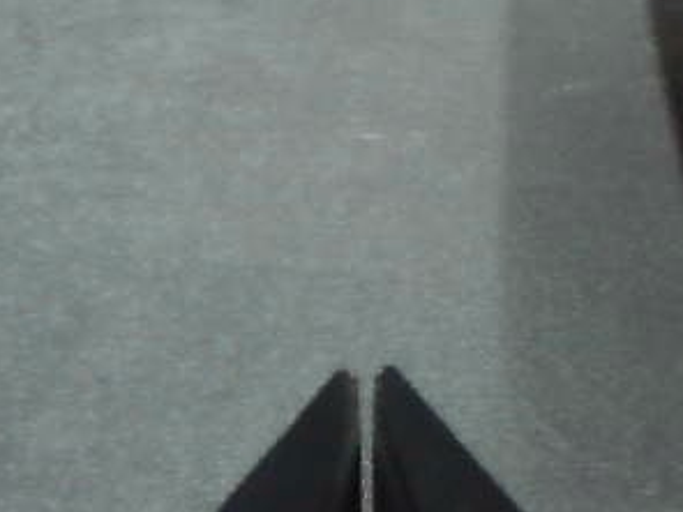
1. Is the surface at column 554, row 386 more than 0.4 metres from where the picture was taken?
No
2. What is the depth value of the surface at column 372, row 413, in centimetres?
27.4 centimetres
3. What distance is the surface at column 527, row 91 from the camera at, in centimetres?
39.0 centimetres
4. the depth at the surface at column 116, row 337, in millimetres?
300 millimetres
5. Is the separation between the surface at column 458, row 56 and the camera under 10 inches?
No
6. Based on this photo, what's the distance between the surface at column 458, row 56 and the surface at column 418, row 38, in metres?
0.023 metres
